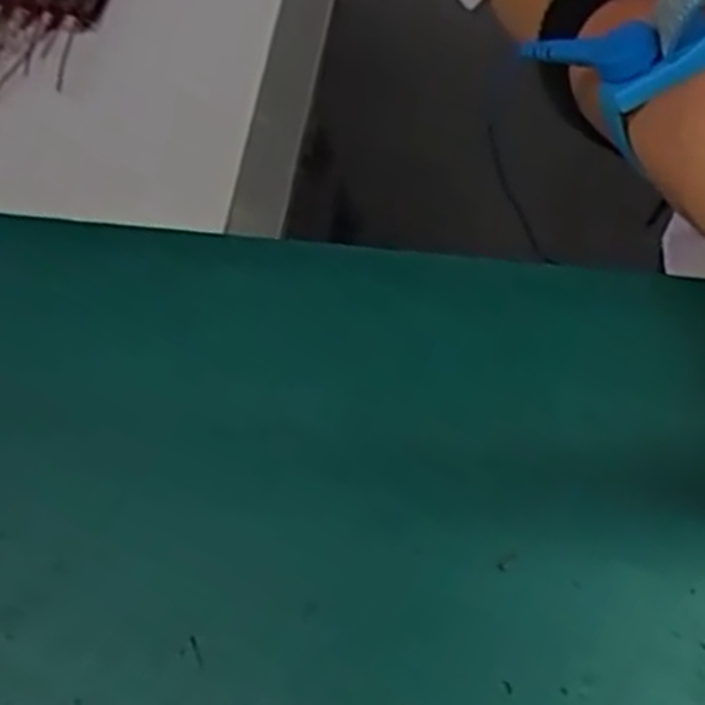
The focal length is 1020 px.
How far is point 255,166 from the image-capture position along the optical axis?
55.7cm

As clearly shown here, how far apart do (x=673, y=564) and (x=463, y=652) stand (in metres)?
0.046

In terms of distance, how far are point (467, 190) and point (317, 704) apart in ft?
2.078

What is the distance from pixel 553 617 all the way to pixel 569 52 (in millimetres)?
145

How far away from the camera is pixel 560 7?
0.978 feet

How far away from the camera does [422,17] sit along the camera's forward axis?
0.720 meters

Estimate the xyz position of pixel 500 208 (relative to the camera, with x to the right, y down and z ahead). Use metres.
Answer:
(0.121, -0.116, 0.815)

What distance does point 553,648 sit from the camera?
197mm

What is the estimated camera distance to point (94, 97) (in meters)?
0.660

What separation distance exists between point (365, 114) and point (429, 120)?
0.080 metres

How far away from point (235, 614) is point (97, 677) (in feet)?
0.095

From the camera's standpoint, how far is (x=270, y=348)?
24.8cm

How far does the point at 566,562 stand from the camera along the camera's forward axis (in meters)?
0.204

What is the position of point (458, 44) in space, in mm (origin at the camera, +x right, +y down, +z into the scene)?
(81, -229, 755)

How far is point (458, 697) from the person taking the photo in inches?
7.74

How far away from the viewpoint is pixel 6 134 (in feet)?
2.056

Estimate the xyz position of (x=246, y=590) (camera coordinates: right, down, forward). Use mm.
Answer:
(-21, 49, 215)
